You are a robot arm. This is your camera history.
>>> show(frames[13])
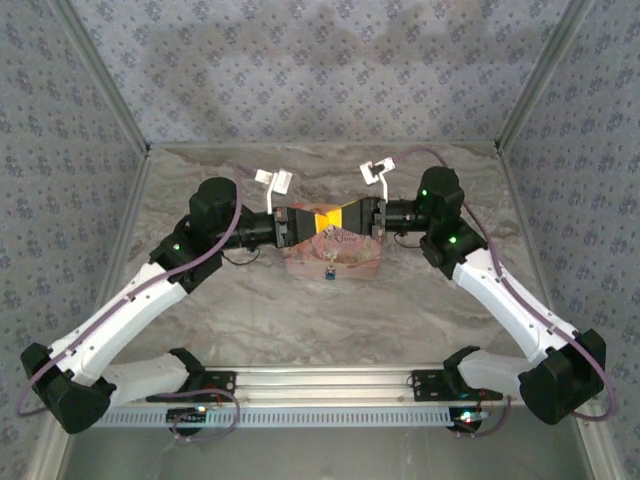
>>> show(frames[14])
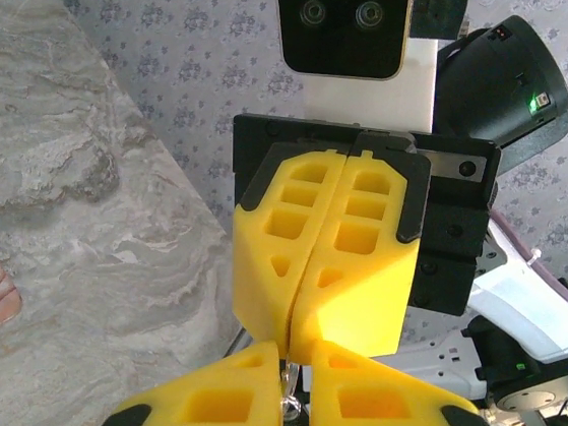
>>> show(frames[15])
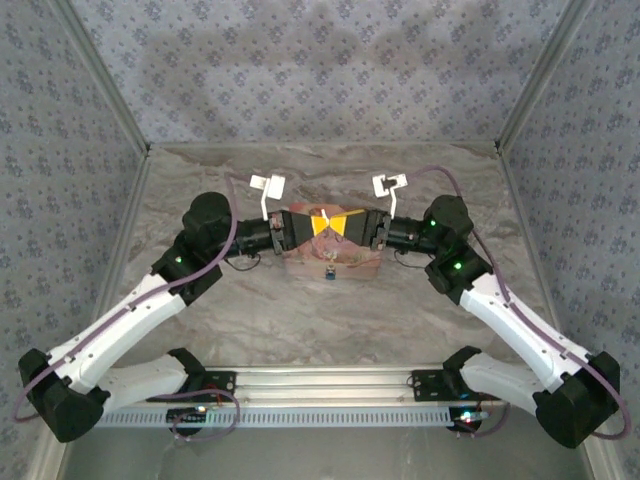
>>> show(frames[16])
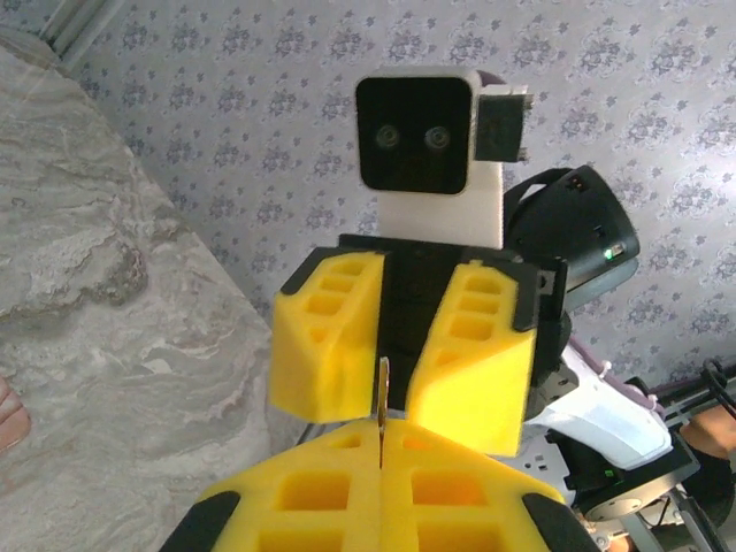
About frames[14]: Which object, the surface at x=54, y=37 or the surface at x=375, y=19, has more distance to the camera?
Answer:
The surface at x=54, y=37.
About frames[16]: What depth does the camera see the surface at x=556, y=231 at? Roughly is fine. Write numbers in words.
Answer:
Twenty-three centimetres.
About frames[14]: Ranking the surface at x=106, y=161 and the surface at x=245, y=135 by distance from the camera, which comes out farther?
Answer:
The surface at x=106, y=161.
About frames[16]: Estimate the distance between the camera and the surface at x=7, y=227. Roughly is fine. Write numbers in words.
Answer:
Forty-six centimetres.
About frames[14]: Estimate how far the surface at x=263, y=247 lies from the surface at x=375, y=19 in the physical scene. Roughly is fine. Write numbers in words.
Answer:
Eight centimetres.
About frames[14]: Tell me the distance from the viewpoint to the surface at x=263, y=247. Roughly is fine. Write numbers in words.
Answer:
Ten centimetres.
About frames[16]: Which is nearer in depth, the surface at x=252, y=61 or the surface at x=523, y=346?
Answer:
The surface at x=523, y=346.
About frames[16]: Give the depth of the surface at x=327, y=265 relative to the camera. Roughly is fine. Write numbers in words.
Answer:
Fifteen centimetres.
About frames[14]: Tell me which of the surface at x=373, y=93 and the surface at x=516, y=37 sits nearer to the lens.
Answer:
The surface at x=373, y=93.
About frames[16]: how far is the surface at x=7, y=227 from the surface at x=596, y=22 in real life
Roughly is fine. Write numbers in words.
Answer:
Seventy-four centimetres.
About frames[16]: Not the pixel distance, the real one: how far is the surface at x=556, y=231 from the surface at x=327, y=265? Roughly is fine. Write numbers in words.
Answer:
Thirteen centimetres.
